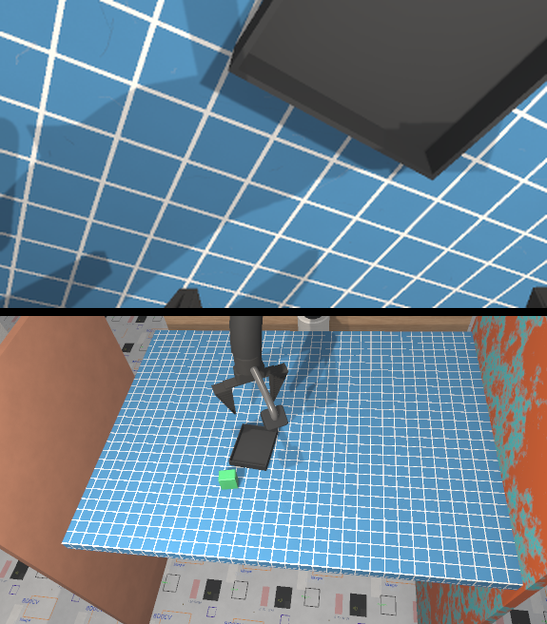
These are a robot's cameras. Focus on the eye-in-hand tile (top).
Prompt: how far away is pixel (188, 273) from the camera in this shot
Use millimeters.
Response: 234

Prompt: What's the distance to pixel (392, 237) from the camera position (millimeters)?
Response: 208

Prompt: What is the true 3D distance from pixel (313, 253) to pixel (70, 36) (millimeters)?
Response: 138

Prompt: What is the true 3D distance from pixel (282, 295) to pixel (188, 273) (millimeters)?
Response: 51

